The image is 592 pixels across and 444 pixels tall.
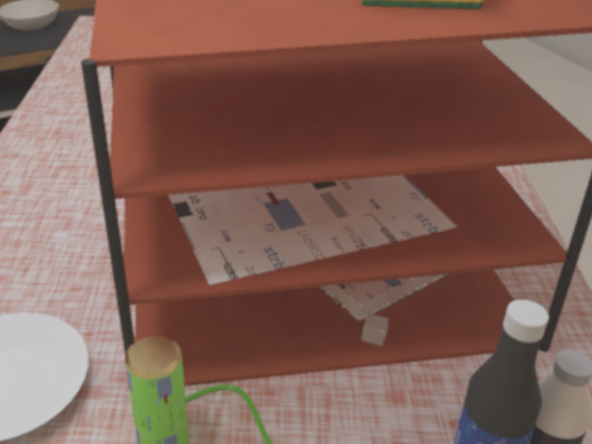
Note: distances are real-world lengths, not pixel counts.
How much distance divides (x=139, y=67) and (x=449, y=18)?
400 mm

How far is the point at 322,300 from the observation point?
0.912 meters

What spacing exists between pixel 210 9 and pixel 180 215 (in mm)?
267

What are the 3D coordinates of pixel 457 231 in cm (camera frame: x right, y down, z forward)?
(18.2, 1.0, 82.1)

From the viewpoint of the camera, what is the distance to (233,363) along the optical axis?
81.7cm

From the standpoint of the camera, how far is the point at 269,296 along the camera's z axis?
2.997 ft

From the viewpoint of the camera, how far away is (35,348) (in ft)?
2.698

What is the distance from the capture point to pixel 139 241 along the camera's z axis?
785mm

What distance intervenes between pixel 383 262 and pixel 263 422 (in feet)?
0.703

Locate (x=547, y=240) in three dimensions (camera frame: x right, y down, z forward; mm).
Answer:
(277, 20, 813)

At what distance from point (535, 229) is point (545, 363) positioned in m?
0.157

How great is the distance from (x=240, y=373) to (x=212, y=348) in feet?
0.165

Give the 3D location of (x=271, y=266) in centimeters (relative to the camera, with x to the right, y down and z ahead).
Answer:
(-2.7, 4.8, 75.8)

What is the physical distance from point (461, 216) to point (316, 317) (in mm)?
213

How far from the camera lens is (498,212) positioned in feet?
2.799

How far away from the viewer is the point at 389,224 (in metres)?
0.827

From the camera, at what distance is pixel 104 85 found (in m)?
1.429

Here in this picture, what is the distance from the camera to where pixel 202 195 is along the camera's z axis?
0.863m
